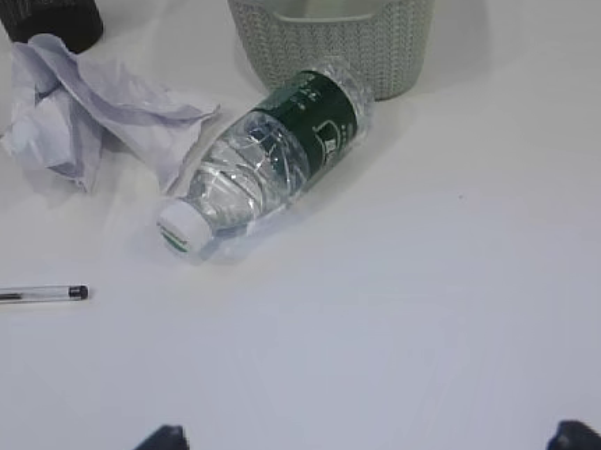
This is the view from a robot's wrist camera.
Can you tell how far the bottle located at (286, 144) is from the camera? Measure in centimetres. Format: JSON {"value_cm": 43.6}
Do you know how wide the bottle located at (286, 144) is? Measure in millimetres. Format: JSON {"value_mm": 61}
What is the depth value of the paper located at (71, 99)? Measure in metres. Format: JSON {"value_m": 0.474}
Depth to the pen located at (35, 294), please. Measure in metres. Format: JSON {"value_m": 0.431}
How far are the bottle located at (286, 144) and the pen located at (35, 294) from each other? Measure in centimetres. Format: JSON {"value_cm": 18.3}
